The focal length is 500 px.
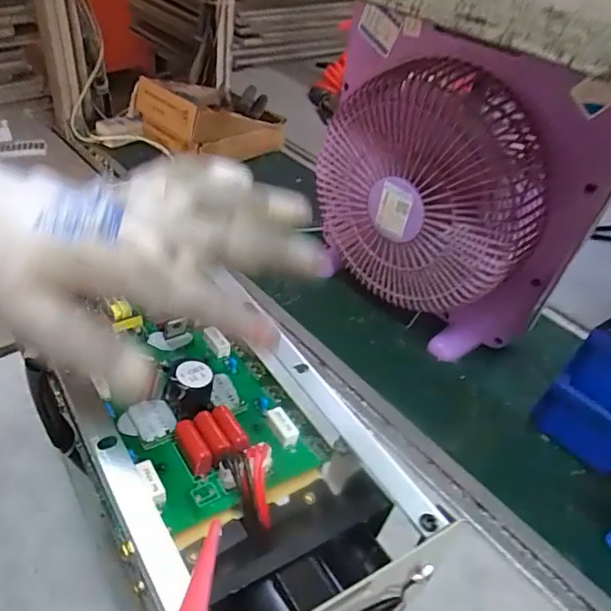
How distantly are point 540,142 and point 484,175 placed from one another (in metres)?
0.048

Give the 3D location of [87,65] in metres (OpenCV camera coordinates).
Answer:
(-0.401, -0.428, 0.941)

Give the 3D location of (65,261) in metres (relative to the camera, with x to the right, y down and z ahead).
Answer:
(-0.096, -0.017, 0.195)

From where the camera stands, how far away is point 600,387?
20.90 inches

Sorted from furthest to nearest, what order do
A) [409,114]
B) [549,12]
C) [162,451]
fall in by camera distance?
[409,114], [549,12], [162,451]

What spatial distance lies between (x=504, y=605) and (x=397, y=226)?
38.8 cm

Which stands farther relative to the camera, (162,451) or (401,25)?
(401,25)

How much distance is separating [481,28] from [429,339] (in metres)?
0.357

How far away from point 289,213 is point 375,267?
41.9 cm

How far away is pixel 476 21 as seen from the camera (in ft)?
1.284

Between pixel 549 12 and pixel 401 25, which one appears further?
pixel 401 25

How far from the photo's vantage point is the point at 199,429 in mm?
259

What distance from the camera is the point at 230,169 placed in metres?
0.274

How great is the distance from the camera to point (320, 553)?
0.224 m

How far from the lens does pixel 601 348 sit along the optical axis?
526mm

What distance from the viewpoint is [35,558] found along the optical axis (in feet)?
1.228

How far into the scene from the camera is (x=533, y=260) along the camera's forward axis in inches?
23.01

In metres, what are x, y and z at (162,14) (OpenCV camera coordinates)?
(-0.409, -0.795, 1.493)

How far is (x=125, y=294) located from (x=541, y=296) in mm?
532

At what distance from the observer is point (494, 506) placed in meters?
0.504

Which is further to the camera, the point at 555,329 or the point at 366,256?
the point at 555,329

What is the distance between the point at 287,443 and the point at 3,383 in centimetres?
39.8

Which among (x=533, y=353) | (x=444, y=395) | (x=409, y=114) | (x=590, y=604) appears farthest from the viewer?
(x=533, y=353)
